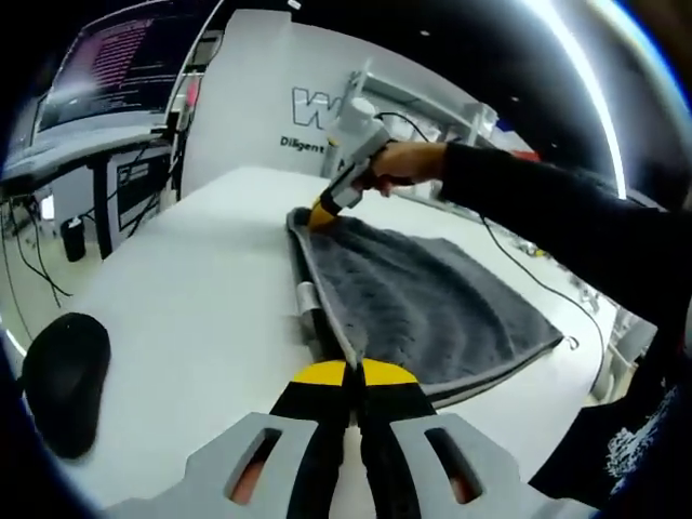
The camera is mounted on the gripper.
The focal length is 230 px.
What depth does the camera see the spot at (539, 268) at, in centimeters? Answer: 73.7 cm
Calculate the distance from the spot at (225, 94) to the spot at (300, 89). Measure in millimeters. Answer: 862 mm
